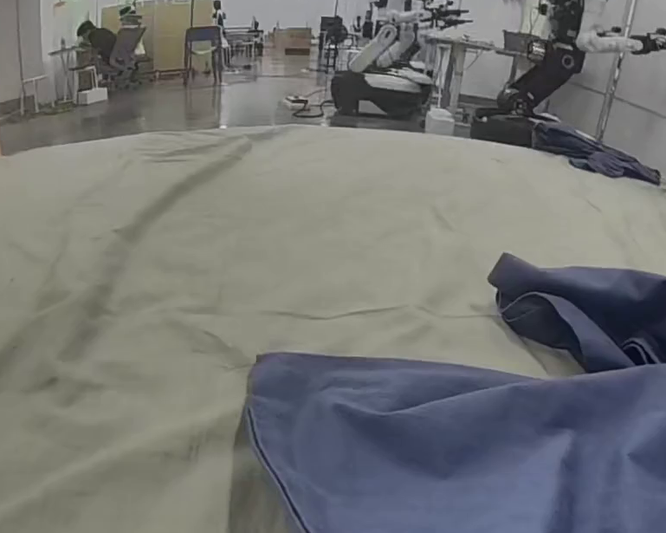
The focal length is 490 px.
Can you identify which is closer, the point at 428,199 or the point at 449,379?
the point at 449,379

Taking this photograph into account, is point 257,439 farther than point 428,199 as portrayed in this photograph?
No

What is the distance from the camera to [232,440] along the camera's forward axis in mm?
224

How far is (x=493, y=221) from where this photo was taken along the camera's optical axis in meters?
0.549

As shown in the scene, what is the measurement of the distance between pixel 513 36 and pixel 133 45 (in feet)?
16.146

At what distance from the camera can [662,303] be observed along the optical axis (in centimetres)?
28.2

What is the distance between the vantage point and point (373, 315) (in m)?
0.337

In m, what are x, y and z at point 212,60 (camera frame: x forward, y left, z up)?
(6.436, 1.656, 2.872)

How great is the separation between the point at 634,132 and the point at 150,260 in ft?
11.475

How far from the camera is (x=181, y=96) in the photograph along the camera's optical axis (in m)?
5.644

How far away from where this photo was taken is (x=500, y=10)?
5.385 m

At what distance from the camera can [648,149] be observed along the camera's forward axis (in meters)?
2.807

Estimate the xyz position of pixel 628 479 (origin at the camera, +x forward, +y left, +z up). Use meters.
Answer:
(0.173, -0.129, -0.087)

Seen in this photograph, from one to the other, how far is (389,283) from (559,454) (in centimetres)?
21.5

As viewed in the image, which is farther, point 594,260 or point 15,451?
point 594,260

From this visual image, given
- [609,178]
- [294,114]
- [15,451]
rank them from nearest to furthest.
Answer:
[15,451]
[609,178]
[294,114]

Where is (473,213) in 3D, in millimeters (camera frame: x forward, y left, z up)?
(567, -160, 67)

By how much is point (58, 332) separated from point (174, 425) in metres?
0.137

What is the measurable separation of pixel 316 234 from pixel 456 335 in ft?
0.629

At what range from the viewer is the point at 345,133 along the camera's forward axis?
0.965 meters

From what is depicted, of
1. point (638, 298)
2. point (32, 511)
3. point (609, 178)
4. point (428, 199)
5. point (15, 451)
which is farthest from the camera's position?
point (609, 178)

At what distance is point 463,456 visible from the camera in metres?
0.186

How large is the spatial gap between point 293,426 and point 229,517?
53mm
